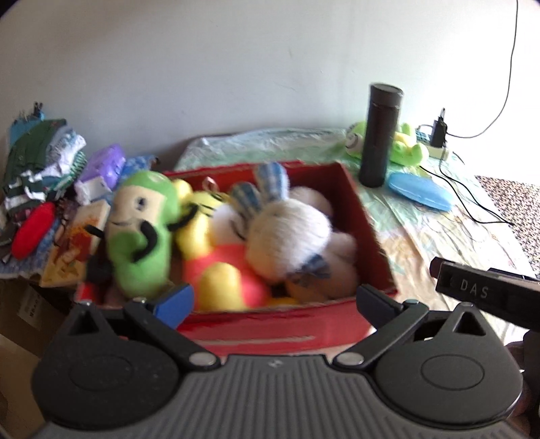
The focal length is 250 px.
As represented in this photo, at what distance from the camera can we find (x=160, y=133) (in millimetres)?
638

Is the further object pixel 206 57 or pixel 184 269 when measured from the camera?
pixel 206 57

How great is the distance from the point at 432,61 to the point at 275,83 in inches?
17.49

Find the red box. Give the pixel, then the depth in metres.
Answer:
(280, 329), 0.196 metres

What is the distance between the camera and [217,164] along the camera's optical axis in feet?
1.740

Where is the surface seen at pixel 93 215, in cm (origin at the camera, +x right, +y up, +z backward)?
(-38.6, 2.0, -42.3)

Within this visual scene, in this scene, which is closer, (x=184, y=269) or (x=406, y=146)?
(x=184, y=269)

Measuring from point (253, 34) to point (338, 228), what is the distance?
495 mm

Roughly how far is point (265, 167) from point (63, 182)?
1.911 feet

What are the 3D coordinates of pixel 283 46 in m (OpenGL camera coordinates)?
(0.012, 0.425, -0.488)

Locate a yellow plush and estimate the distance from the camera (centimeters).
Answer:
(199,216), 22.6 centimeters

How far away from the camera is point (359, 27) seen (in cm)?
44.2

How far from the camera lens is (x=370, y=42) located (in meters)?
0.468

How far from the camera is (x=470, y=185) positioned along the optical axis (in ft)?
1.587

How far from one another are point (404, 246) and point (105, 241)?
0.417 meters

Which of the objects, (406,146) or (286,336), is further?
(406,146)

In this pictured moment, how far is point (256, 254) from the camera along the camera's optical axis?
21.7cm

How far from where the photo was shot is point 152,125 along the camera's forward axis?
0.615 meters

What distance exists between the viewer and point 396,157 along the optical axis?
0.506 meters
